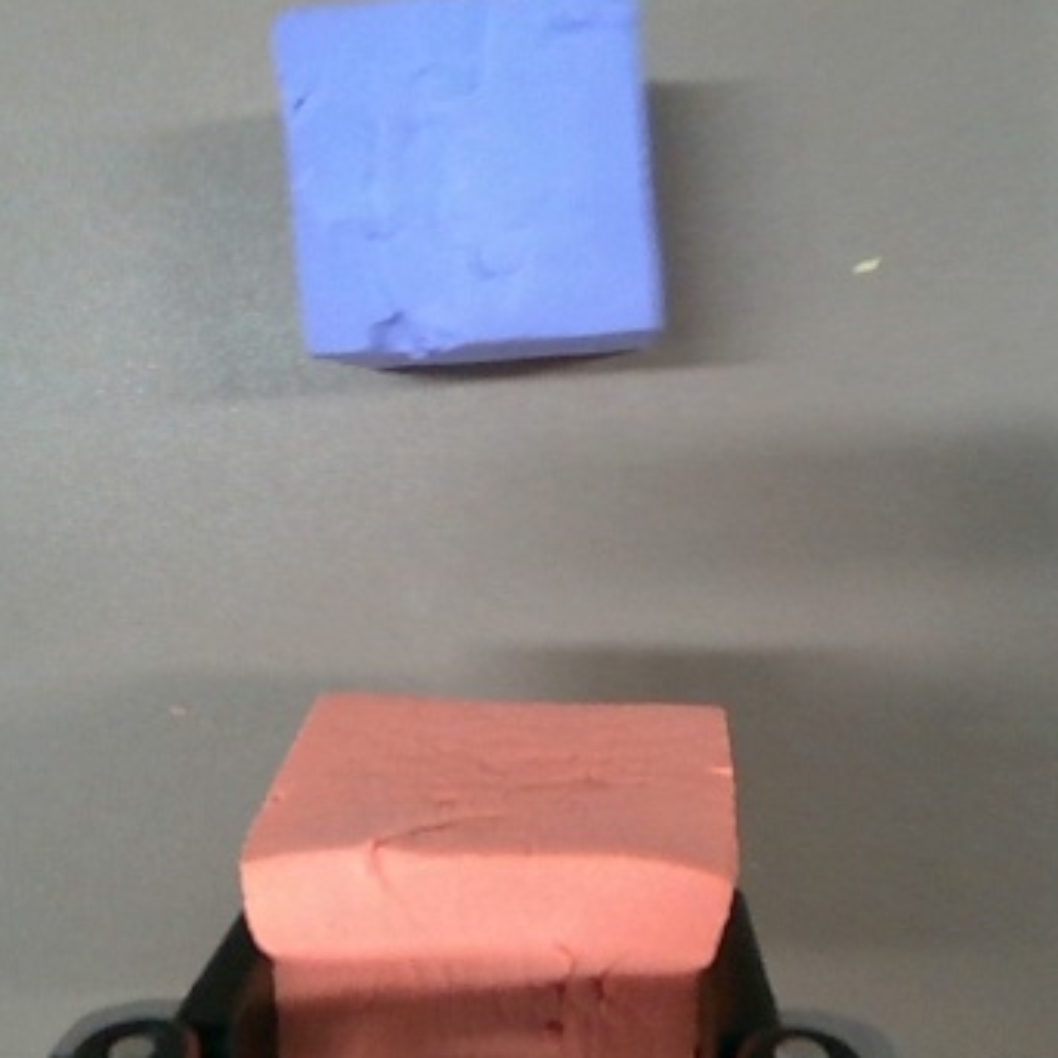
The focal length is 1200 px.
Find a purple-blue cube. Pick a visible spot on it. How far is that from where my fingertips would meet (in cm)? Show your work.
Where the fingertips would meet: at (497, 995), depth ≈ 16.4 cm
Purple-blue cube: at (468, 174), depth ≈ 20.4 cm
Ahead = object depth - fingertip depth = 20.4 - 16.4 = 4.0 cm
Right of the fingertips ≈ -0.7 cm
Down from the fingertips ≈ -12.5 cm
Straight-line distance = sqrt(ahead^2 + right^2 + down^2) = sqrt(4.0^2 + (-0.7)^2 + (-12.5)^2) = 13.1 cm
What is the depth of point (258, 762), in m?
0.28
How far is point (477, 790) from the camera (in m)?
0.16
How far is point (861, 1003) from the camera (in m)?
0.28
